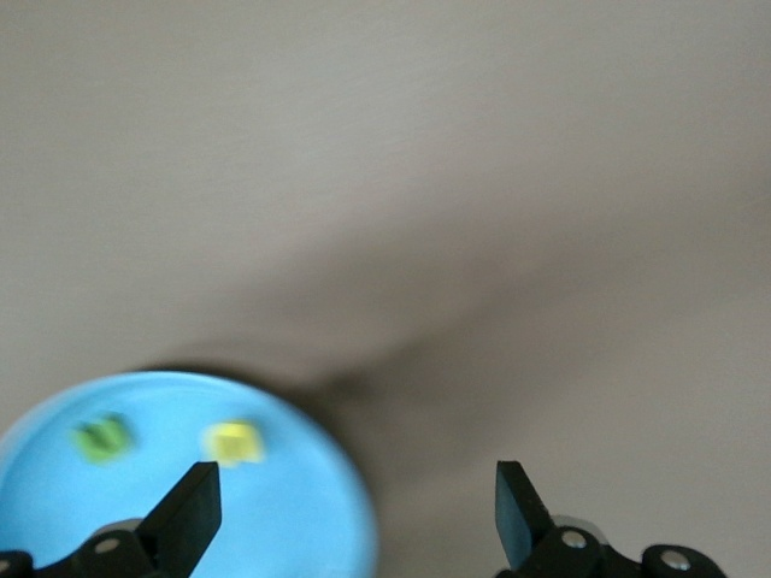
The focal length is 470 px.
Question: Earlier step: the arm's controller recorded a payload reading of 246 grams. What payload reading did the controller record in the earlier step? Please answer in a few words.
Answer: 246 grams

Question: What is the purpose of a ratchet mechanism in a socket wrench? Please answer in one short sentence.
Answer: It allows the wrench to turn a fastener in one direction while swinging back freely in the other.

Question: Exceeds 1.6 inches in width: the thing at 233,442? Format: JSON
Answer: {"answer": false}

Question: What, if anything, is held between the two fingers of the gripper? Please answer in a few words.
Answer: Nothing is held between them

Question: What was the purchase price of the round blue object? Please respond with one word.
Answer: Unknown

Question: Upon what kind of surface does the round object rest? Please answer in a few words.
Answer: A plain, light greyish surface

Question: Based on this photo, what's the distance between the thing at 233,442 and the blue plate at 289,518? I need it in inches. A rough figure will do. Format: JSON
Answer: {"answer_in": 2}

